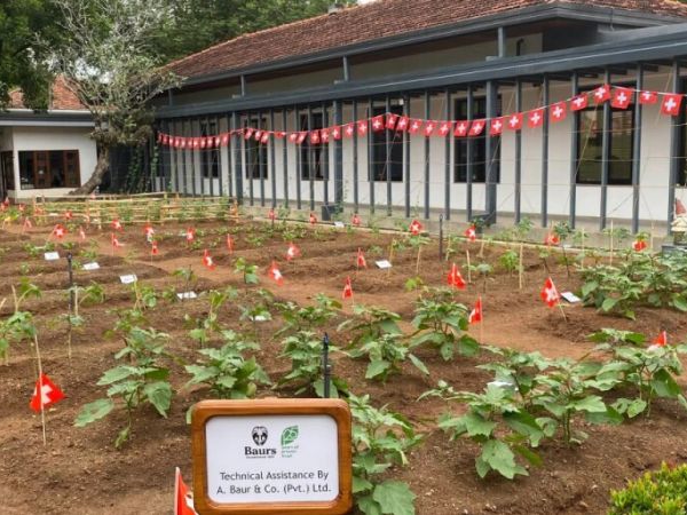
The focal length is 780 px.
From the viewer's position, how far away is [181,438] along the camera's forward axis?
4717 mm

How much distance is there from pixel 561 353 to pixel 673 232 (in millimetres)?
5661

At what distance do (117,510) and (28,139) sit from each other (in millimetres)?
27624

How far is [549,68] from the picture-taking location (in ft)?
47.0

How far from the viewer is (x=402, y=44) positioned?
18435 mm

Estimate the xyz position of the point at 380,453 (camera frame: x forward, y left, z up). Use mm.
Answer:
(3975, -186, -990)

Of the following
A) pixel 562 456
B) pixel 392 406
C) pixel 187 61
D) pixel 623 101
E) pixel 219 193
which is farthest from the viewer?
pixel 187 61

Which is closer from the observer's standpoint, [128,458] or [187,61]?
[128,458]

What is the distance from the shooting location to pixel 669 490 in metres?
3.33

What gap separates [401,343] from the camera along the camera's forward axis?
629 cm

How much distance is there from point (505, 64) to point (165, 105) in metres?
16.1

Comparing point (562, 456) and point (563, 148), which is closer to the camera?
point (562, 456)

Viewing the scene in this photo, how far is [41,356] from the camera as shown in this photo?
21.3 ft

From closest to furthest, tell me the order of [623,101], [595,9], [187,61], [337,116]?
[623,101], [595,9], [337,116], [187,61]

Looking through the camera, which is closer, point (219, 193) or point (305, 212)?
point (305, 212)

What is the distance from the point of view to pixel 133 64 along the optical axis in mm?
24704

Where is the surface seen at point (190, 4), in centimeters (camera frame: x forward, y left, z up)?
(3427, 675, 1119)

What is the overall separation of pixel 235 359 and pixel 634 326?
4.62 meters

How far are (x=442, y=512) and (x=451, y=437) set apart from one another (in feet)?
2.12

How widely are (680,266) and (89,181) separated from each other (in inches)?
894

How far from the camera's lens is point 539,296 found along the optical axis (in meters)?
9.52

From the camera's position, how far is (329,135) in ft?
64.6

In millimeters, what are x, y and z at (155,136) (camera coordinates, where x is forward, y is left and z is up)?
(27123, 6595, 4231)
